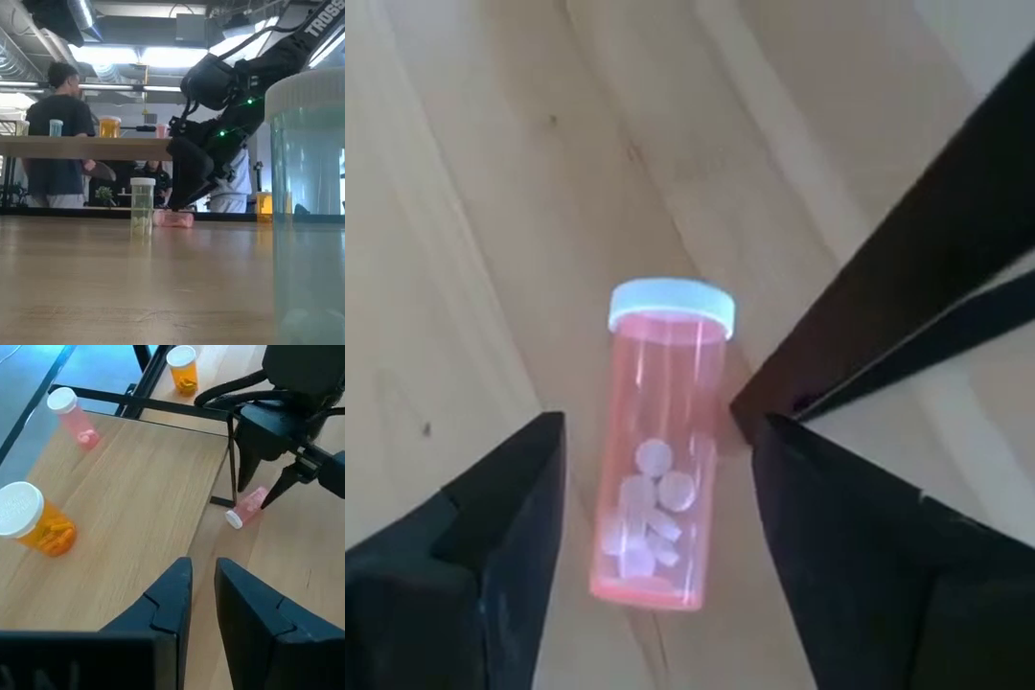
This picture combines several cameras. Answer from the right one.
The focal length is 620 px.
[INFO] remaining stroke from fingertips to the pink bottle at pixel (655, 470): 0.4 inches.
